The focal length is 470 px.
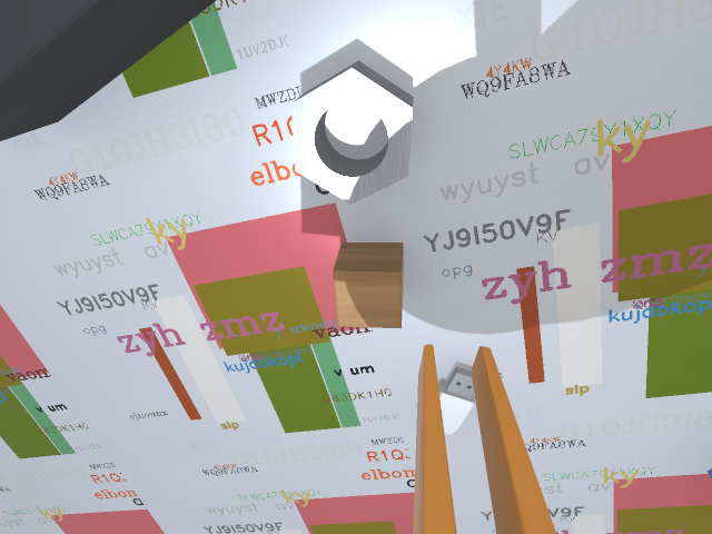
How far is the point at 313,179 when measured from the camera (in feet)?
0.531

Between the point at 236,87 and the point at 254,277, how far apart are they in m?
0.080

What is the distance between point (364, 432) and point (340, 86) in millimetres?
177

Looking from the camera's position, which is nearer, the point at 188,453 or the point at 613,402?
the point at 613,402

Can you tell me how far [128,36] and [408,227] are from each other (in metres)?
0.113

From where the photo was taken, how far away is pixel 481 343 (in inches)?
8.38

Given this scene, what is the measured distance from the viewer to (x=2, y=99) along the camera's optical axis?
0.120 m

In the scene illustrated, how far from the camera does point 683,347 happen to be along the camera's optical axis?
0.202 m

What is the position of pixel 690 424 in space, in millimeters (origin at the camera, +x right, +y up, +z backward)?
(158, -74, -222)

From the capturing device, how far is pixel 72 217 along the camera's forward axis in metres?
0.204

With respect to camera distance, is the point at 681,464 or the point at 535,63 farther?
the point at 681,464

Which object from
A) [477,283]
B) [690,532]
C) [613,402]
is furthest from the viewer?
[690,532]

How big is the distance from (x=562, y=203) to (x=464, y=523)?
0.663 feet

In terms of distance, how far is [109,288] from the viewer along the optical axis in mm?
221

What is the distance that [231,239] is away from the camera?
0.201m

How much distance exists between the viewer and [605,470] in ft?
0.798

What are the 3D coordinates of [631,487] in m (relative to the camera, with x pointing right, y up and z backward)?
(0.145, -0.116, -0.247)
